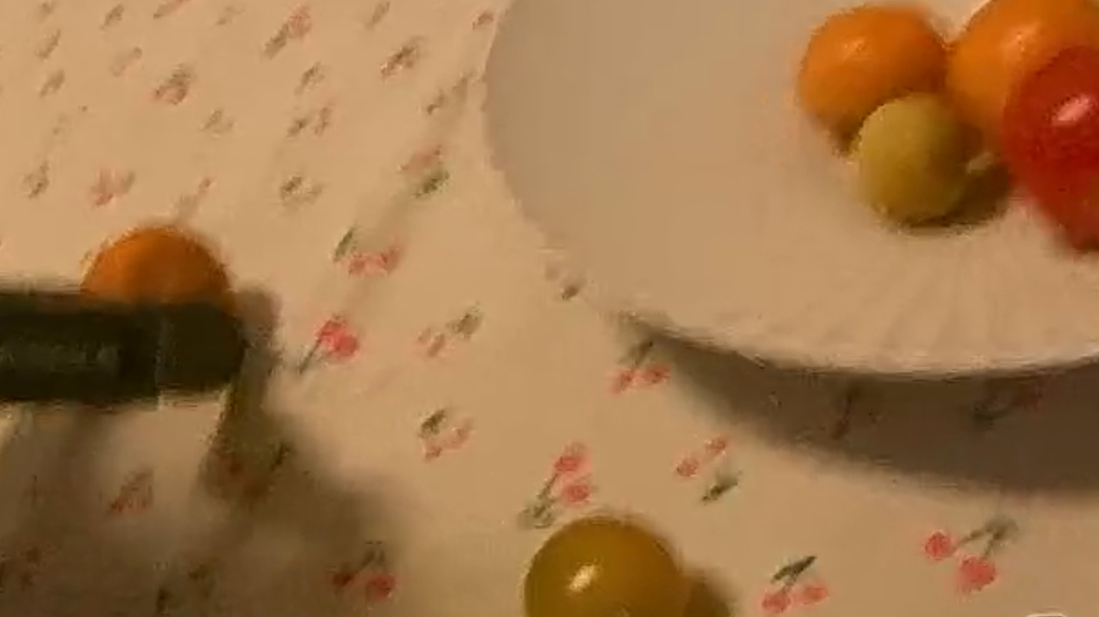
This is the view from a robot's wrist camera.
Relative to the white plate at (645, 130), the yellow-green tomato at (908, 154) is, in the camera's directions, 2.1 inches right, 0.4 inches down and 1.4 inches back.
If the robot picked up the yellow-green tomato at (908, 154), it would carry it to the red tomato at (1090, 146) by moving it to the right in the frame.
